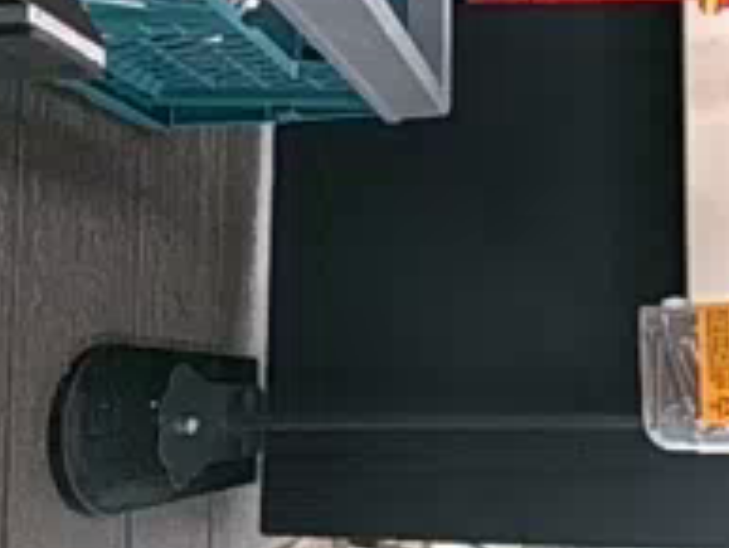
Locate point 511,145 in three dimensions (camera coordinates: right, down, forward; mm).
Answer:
(91, -78, 500)

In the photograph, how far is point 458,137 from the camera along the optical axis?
1.682 feet

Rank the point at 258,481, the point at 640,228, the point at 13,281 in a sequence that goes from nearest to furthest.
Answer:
the point at 13,281 → the point at 640,228 → the point at 258,481

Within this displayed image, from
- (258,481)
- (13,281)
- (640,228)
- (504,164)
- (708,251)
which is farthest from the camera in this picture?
(258,481)

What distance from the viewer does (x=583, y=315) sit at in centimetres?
46.9

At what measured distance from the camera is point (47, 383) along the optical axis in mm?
384

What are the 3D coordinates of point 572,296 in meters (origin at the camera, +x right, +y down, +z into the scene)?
(0.123, 0.013, 0.473)

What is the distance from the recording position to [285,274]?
1.799ft

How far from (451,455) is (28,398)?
24.1 cm

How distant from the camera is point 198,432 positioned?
0.471 metres

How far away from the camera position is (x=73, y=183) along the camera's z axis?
0.406 metres

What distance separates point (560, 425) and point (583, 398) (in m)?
0.051

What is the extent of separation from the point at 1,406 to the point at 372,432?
228 mm

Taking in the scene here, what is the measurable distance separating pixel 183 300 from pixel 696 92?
11.98 inches

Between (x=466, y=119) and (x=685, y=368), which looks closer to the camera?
(x=685, y=368)

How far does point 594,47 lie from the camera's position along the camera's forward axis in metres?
0.485

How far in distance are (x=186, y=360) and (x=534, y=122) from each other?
0.245 metres

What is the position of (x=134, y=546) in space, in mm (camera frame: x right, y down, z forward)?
(-116, 140, 431)

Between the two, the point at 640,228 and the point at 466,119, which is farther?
the point at 466,119

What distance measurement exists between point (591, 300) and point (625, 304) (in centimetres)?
2.0

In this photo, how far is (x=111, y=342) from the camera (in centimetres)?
42.0

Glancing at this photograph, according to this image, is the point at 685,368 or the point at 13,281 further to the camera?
the point at 13,281

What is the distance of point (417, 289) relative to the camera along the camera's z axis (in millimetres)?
509
